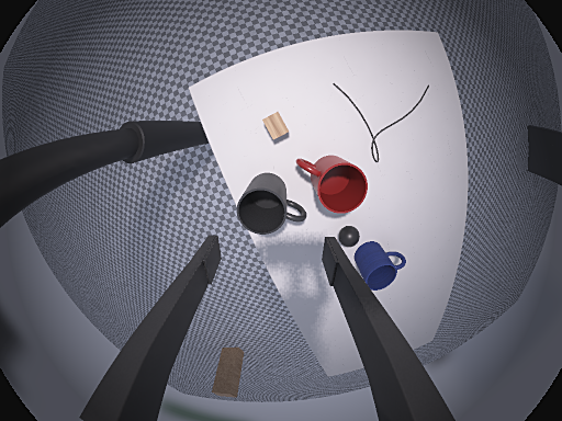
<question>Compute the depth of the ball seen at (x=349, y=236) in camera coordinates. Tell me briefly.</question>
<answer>The z-distance from the camera to the ball seen at (x=349, y=236) is 14.0 in.</answer>
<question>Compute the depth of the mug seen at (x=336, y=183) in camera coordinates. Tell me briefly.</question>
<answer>The z-distance from the camera to the mug seen at (x=336, y=183) is 14.0 in.</answer>
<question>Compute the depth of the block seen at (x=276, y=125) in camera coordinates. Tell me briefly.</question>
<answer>The z-distance from the camera to the block seen at (x=276, y=125) is 11.5 in.</answer>
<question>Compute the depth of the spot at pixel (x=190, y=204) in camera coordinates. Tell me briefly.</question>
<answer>The z-distance from the camera to the spot at pixel (x=190, y=204) is 46.5 in.</answer>
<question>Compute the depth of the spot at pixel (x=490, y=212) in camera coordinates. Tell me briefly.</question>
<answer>The z-distance from the camera to the spot at pixel (x=490, y=212) is 45.1 in.</answer>
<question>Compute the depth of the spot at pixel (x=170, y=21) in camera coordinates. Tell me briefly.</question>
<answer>The z-distance from the camera to the spot at pixel (x=170, y=21) is 27.8 in.</answer>
